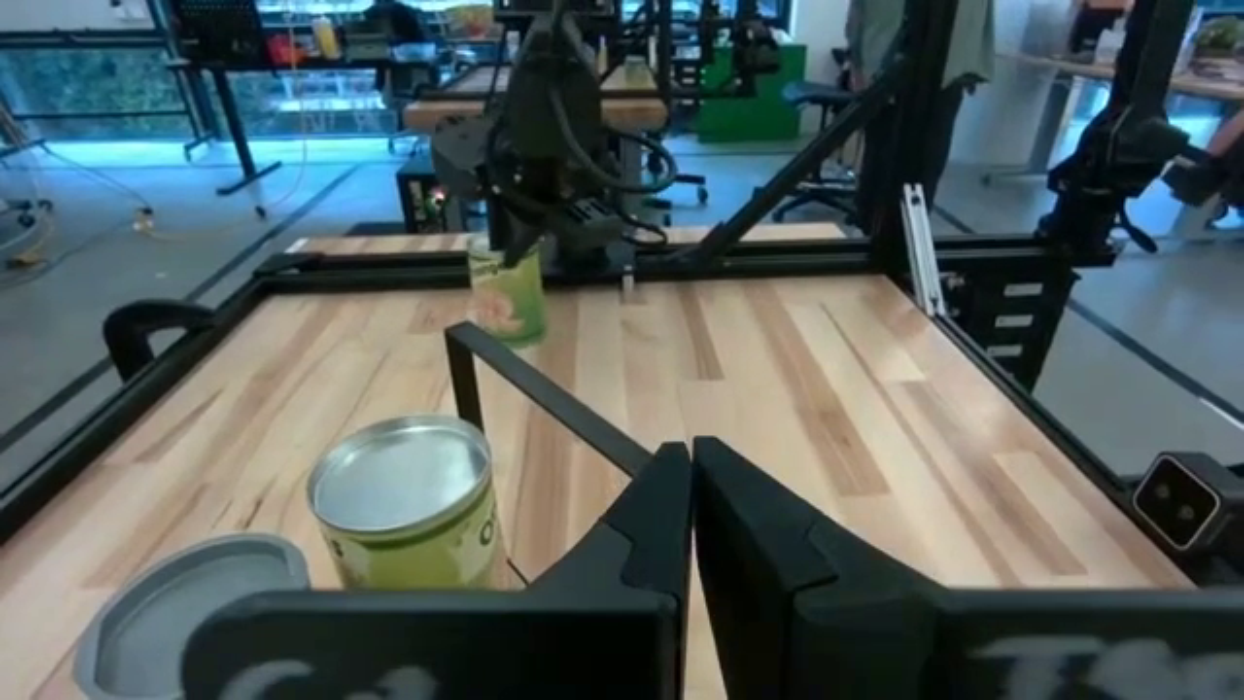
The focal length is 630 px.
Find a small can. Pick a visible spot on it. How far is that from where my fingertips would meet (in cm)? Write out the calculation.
Where the fingertips would meet: at (686, 466), depth ≈ 11.0 cm
Small can: at (399, 485), depth ≈ 23.3 cm
Forward = object depth - fingertip depth = 23.3 - 11.0 = 12.3 cm
Right of the fingertips ≈ -9.5 cm
Down from the fingertips ≈ 2.9 cm
Distance = √(forward² + right² + down²) = √(12.3² + (-9.5)² + 2.9²) = 15.8 cm
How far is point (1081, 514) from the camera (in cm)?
41.0
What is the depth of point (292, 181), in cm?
422.0
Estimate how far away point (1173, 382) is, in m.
2.095
